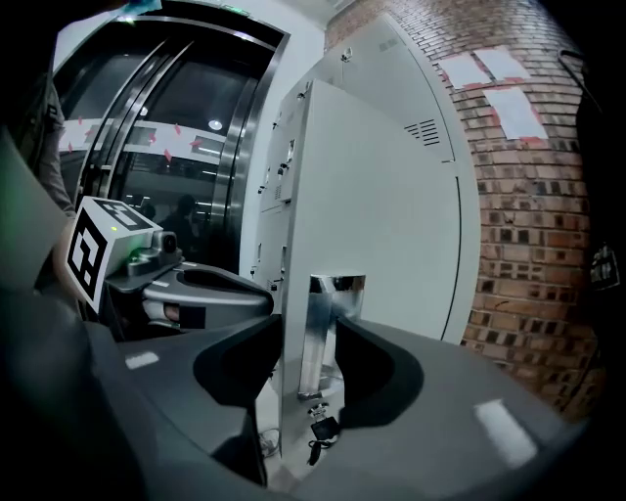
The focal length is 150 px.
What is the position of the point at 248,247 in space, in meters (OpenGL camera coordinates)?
(-0.389, -0.002, -0.858)

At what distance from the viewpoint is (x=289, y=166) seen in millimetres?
550

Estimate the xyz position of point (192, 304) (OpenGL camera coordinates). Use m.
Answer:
(-0.089, -0.043, -0.088)

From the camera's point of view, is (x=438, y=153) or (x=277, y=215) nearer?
(x=438, y=153)

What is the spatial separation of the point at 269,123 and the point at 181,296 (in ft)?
3.88

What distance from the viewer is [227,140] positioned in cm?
85.2

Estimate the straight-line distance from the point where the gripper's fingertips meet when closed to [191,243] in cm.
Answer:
105.8

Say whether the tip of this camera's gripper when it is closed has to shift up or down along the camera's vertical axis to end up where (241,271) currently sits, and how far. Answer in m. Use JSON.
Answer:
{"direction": "down", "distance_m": 0.098}

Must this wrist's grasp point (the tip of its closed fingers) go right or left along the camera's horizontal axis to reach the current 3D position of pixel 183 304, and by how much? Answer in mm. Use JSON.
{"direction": "left", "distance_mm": 87}

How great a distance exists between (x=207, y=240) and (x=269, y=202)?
51.3cm

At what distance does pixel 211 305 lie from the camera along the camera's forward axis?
9.5 cm

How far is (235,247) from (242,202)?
0.27 metres

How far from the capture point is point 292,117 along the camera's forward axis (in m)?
0.62

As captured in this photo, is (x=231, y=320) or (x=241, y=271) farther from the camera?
(x=241, y=271)

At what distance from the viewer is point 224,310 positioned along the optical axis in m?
0.10

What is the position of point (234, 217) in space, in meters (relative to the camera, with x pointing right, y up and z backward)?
(-0.464, 0.172, -0.805)

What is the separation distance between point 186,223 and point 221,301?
3.396ft

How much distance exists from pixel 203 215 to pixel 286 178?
67.3cm

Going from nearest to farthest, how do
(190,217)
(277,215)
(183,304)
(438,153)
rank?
(183,304)
(438,153)
(277,215)
(190,217)

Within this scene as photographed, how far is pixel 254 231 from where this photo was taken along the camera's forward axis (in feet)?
2.84

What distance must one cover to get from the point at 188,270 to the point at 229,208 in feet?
2.73

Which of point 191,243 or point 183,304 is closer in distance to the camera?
point 183,304

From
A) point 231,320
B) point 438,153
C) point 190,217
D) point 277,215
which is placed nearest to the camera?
point 231,320

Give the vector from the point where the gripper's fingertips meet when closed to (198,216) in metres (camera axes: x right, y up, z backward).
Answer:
(-0.747, 0.251, -0.713)

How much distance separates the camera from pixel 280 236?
2.024 ft

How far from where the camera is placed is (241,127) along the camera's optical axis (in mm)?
878

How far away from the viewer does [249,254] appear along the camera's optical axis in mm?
863
